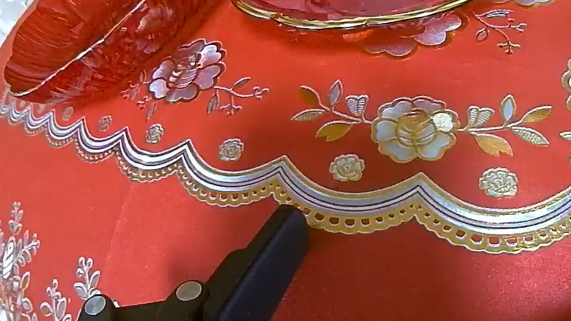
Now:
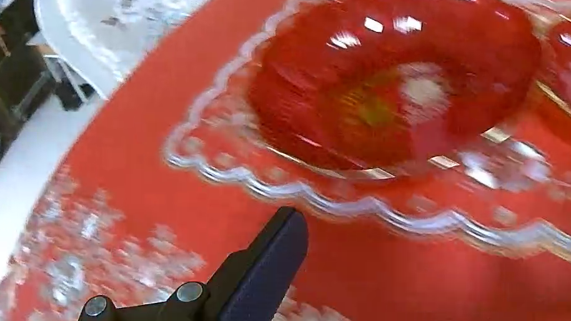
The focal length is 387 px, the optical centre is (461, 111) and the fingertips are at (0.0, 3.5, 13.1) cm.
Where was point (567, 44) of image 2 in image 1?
out of view
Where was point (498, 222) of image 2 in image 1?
[147, 141]
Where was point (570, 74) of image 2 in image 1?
out of view
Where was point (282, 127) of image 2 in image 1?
[30, 59]
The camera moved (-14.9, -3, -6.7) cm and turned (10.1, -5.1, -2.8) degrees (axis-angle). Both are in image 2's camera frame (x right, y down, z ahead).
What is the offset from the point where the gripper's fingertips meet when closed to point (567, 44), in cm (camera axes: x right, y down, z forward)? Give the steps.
Match in image 1: out of view, so can't triangulate
Depth ≈ 28.7 cm
Right of the camera ≈ 8.1 cm
Down from the camera ≈ -5.2 cm
Offset = (right, down, depth) − fingertips = (8.1, -5.2, 28.7) − (0.0, 3.5, 13.1) = (8.1, -8.7, 15.6) cm
Between the fingers? no
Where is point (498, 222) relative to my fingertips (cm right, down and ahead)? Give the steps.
Match in image 1: (147, 141)
Lens distortion: too large to triangulate
Depth ≈ 20.6 cm
Right of the camera ≈ 2.0 cm
Down from the camera ≈ 6.1 cm
Offset = (right, down, depth) − fingertips = (2.0, 6.1, 20.6) − (0.0, 3.5, 13.1) = (2.0, 2.6, 7.5) cm
Between the fingers? no
